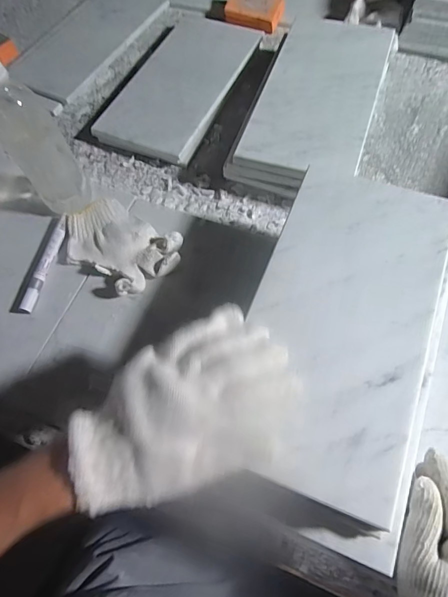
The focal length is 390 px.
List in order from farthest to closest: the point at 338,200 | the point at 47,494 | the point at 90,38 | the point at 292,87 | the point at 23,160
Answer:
1. the point at 90,38
2. the point at 292,87
3. the point at 23,160
4. the point at 338,200
5. the point at 47,494

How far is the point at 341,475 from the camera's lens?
29.1cm

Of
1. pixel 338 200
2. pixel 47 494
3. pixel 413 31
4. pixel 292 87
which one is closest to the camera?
pixel 47 494

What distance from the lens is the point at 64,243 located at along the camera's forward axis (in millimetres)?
519

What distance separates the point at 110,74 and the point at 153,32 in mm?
133

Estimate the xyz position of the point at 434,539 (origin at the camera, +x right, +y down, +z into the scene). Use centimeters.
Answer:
(16.7, 19.1, 31.3)

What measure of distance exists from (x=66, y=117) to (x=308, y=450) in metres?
0.633

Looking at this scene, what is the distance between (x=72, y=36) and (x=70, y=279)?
1.753 feet

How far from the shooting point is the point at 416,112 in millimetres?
613

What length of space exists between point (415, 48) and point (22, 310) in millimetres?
745

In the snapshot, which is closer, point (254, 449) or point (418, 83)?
point (254, 449)

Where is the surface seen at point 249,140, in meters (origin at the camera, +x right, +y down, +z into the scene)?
(0.033, -0.204, 0.510)

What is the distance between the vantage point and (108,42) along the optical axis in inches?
28.21

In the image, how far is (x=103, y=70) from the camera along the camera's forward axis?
2.272 feet

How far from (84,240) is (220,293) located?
0.194m

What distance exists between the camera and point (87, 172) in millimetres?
597

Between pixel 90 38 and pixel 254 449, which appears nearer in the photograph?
pixel 254 449

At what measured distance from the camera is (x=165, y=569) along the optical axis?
16.17 inches

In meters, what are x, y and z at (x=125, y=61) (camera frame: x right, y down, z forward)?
(-0.177, -0.427, 0.711)

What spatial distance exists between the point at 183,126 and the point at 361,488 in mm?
525

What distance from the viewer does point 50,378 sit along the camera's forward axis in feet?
1.494

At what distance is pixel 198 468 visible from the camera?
26.1 centimetres

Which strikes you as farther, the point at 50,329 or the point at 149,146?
the point at 149,146
